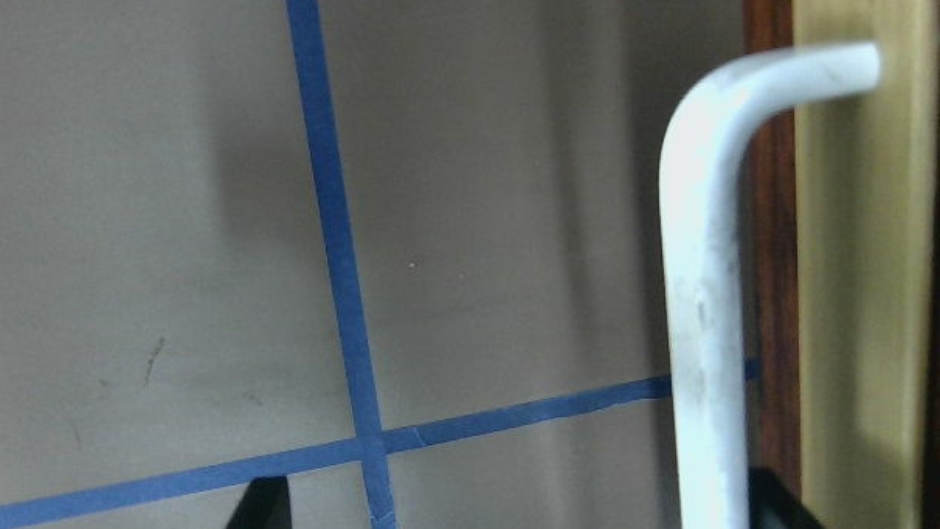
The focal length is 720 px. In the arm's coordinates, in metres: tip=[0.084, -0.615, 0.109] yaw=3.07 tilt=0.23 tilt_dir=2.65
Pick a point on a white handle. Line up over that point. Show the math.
White handle: pixel (717, 118)
Where the gripper would land: (418, 323)
Gap right in the image ≈ 0.037 m
Gap up in the image ≈ 0.081 m
Image right, in the arm's axes = (cos(yaw), sin(yaw)) = (cos(3.07), sin(3.07)) = (-0.997, 0.072)
Image up, in the arm's axes = (-sin(yaw), cos(yaw)) = (-0.072, -0.997)
Move = gap right × image right + gap up × image up = 0.037 × (-0.997, 0.072) + 0.081 × (-0.072, -0.997) = (-0.043, -0.078) m
New position = tip + move = (0.084, -0.615) + (-0.043, -0.078) = (0.041, -0.693) m
Distance to move = √((-0.043)² + (-0.078)²) = 0.089 m
Lined up before moving (within 0.02 m)? 0.089 ≥ 0.02, so no
